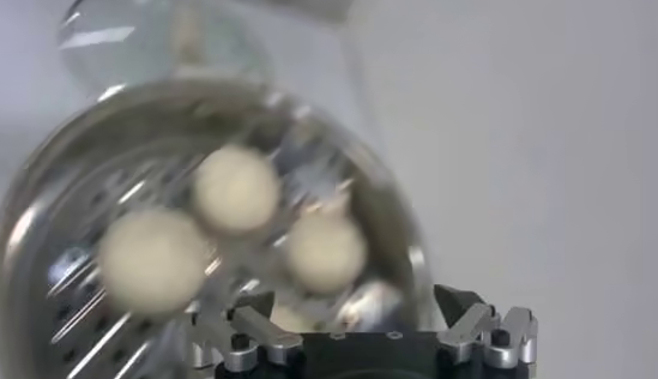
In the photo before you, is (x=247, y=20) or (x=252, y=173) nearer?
(x=252, y=173)

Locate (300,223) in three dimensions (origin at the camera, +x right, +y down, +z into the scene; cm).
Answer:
(-2.6, 3.1, 35.5)

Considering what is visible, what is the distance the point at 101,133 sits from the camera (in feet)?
0.93

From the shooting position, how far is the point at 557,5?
47.9 centimetres

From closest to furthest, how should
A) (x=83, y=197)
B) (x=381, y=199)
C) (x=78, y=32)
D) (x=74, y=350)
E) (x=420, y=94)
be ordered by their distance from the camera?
(x=74, y=350)
(x=83, y=197)
(x=381, y=199)
(x=78, y=32)
(x=420, y=94)

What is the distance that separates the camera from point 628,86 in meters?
0.41

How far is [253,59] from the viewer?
0.69 m

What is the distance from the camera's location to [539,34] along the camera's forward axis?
0.50 meters

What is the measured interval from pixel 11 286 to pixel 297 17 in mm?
729

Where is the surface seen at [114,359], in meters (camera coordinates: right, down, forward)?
(-0.141, 0.112, 0.257)

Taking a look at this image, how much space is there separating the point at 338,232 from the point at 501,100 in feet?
1.09

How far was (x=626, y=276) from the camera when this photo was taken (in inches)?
15.51

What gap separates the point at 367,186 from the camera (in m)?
0.39

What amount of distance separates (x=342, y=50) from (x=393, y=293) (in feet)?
1.97

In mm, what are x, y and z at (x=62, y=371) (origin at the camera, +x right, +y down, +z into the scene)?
(-164, 112, 241)

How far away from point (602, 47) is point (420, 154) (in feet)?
0.95

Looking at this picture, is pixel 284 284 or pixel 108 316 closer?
pixel 108 316

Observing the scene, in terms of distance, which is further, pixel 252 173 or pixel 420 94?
pixel 420 94

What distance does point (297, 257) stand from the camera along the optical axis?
34.1 centimetres

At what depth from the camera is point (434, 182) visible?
2.061 ft

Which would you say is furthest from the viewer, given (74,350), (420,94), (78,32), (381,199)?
(420,94)

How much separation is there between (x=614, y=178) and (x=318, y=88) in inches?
19.21

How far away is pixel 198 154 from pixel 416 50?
46.7 cm
